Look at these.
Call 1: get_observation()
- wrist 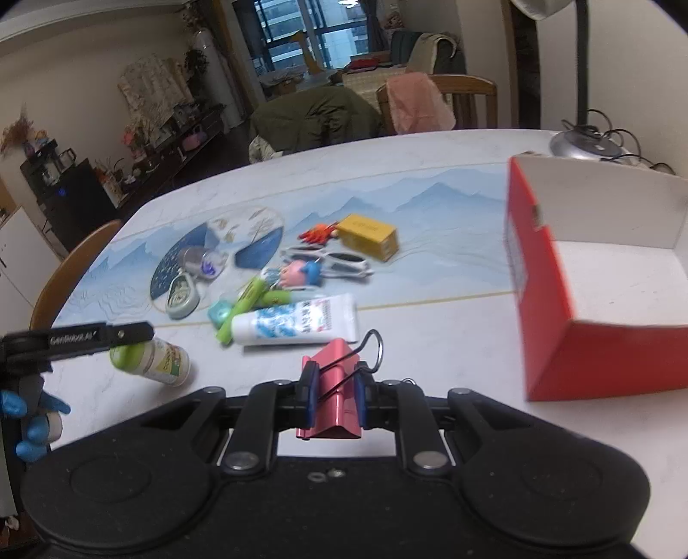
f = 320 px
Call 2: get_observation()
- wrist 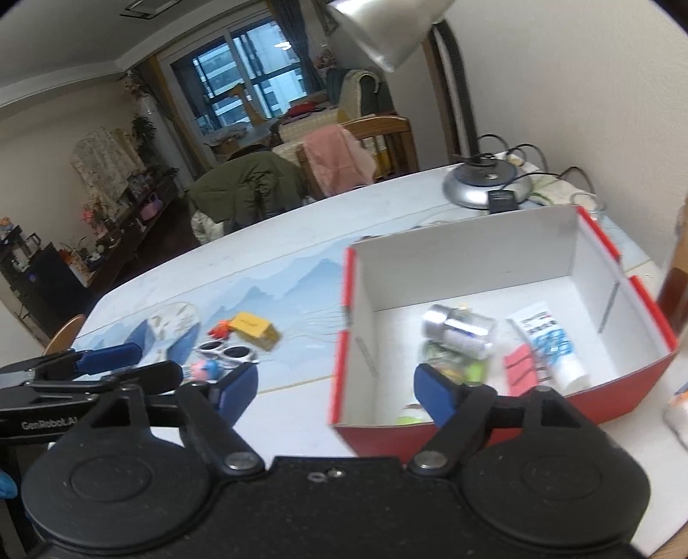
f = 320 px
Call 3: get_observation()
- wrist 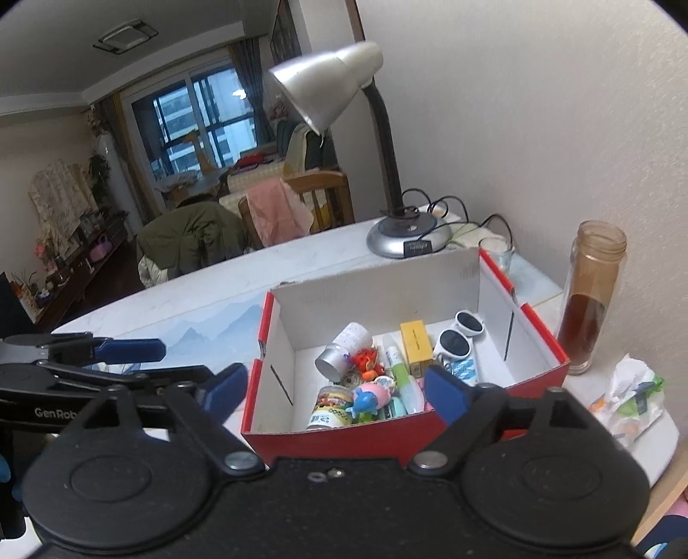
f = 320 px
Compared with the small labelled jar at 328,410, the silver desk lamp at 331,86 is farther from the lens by 8.4 cm.
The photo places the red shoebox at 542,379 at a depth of 20.9 cm.
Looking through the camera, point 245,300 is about 60.0 cm away.
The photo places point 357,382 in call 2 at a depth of 27.4 cm.
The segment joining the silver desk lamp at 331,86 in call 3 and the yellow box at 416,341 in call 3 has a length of 37.0 cm.
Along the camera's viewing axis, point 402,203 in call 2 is 59.8 cm out.
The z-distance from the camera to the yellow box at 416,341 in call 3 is 37.4 cm.
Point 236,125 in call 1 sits 411.2 cm from the camera.
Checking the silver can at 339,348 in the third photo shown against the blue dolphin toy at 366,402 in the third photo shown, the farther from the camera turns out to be the silver can.
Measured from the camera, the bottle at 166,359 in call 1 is 27.2 cm away.
